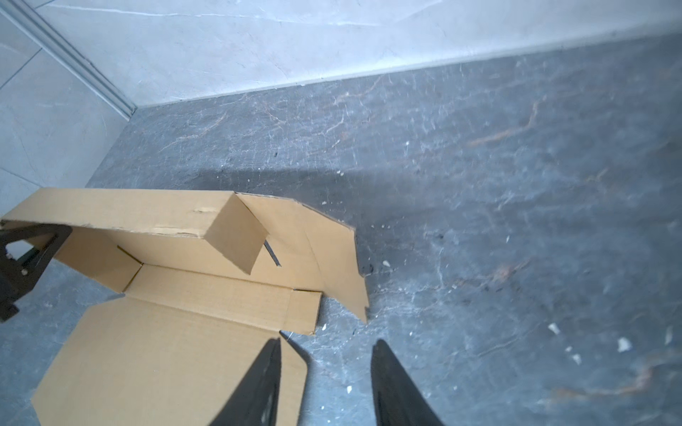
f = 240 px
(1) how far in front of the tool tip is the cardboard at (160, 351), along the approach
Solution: 5.9 inches
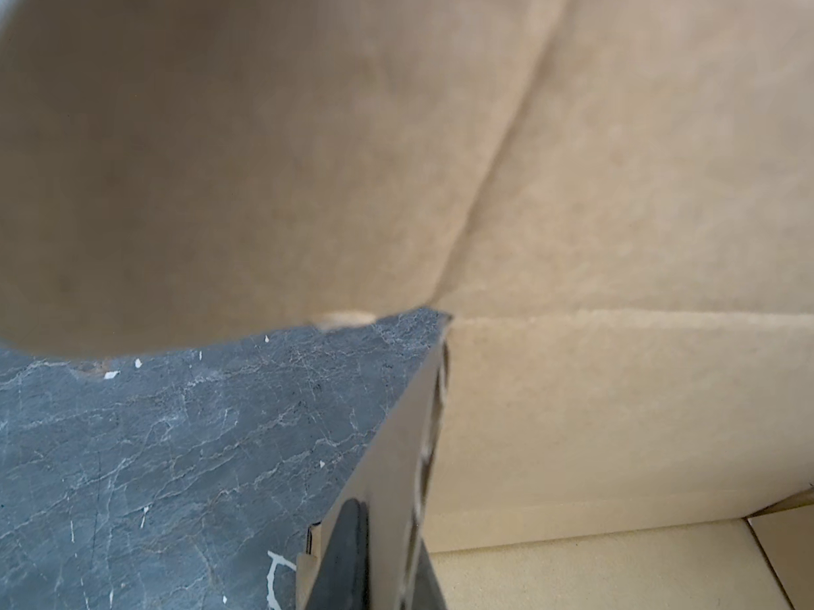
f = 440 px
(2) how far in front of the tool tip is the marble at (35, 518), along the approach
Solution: 3.1 inches
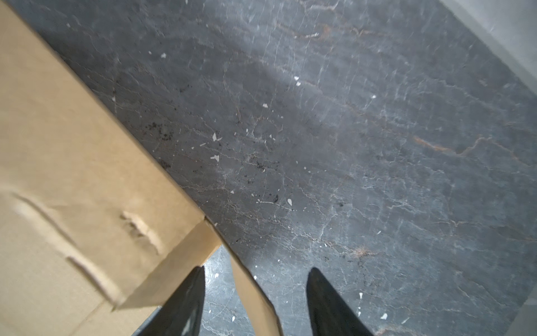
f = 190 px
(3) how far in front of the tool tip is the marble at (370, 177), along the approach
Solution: 6.4 inches
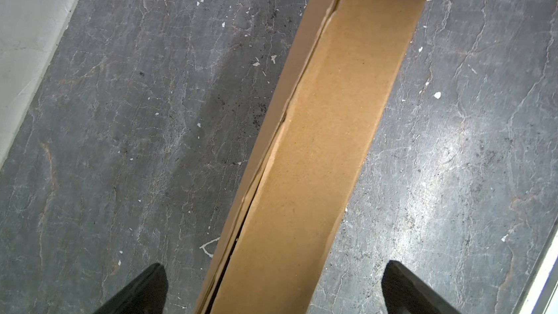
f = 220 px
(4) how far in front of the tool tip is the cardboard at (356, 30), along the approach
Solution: 2.9 inches
